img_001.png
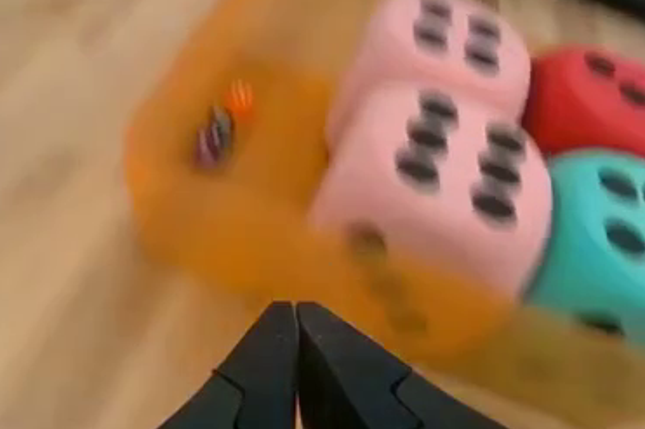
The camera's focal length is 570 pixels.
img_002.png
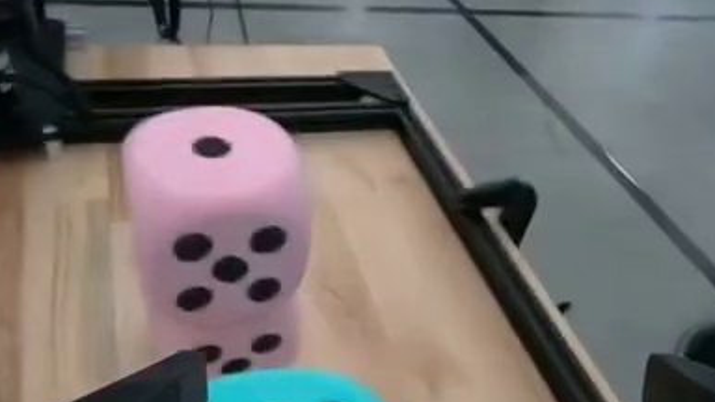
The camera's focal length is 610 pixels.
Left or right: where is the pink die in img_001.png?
right
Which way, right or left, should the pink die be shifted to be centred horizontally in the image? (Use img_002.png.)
right
